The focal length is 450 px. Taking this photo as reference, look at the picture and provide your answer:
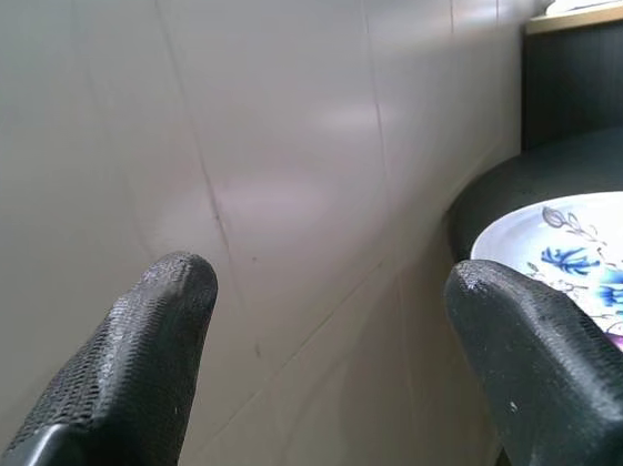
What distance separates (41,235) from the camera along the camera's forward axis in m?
0.169

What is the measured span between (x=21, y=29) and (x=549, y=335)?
0.186 m

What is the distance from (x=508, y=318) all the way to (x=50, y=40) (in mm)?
179

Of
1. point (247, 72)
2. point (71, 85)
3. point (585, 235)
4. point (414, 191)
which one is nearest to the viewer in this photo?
point (71, 85)

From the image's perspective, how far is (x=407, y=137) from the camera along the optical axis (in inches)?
17.01

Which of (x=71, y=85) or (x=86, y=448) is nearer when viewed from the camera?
(x=86, y=448)

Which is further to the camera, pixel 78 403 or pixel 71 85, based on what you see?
pixel 71 85

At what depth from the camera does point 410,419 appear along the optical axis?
1.731 ft

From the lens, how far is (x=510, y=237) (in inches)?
15.16

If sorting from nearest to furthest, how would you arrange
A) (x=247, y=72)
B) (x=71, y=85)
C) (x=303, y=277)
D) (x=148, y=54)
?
(x=71, y=85), (x=148, y=54), (x=247, y=72), (x=303, y=277)

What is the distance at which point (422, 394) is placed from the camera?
21.70 inches

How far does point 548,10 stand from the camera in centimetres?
83.0

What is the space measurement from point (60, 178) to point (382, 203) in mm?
284

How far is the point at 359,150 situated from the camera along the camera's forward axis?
0.363m

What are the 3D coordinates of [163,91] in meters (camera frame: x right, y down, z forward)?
(-0.069, -0.066, 0.207)

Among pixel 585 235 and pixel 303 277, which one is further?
pixel 585 235

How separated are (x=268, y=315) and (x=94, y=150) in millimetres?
151

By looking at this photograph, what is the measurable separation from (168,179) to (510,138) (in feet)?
2.422

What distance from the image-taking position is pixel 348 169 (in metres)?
0.352

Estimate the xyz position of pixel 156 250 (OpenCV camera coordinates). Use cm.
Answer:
(-7.5, 0.8, 21.4)

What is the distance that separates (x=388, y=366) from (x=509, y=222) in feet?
0.612

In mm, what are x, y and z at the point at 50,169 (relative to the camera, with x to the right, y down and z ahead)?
(-100, -25, 169)

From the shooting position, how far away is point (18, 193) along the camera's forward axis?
0.528 ft
